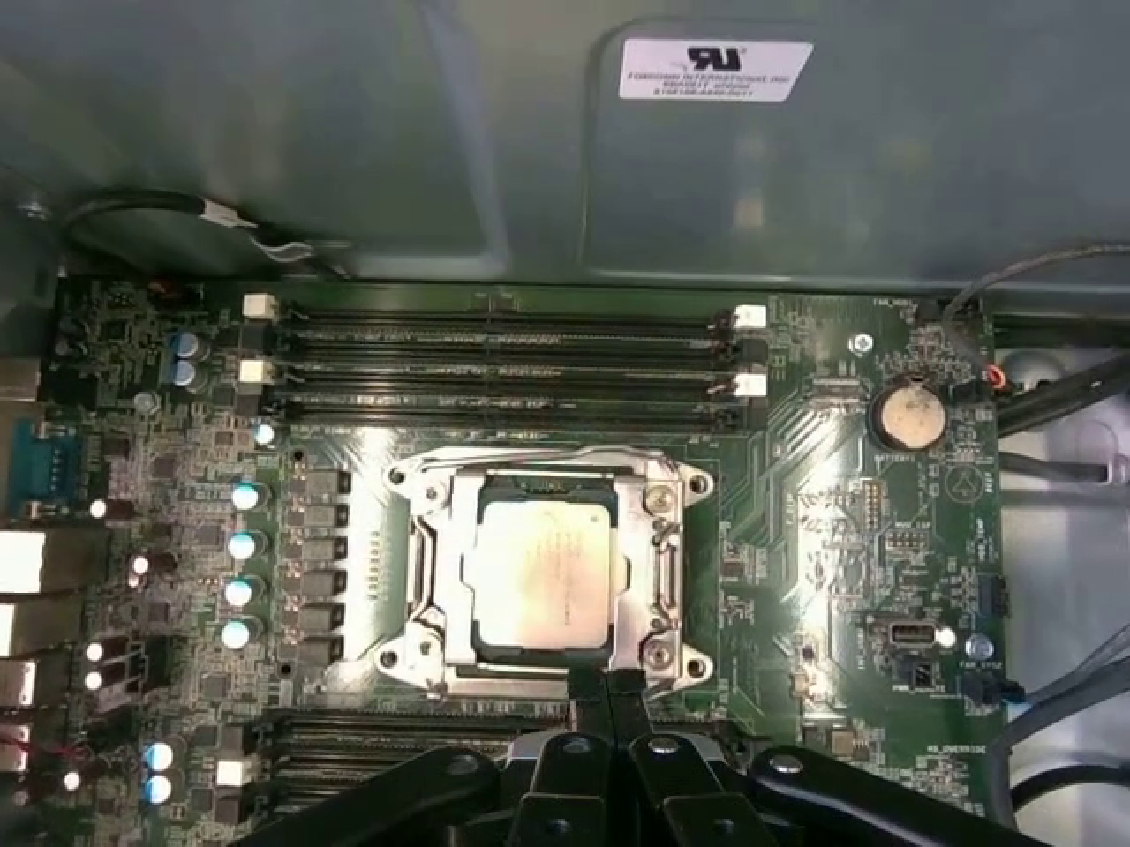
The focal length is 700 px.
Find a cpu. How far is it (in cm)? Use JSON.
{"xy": [546, 563], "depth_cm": 20.9}
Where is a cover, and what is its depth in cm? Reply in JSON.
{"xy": [662, 560], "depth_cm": 21.1}
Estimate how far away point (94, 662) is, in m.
0.205
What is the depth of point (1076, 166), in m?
0.145
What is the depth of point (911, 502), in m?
0.219
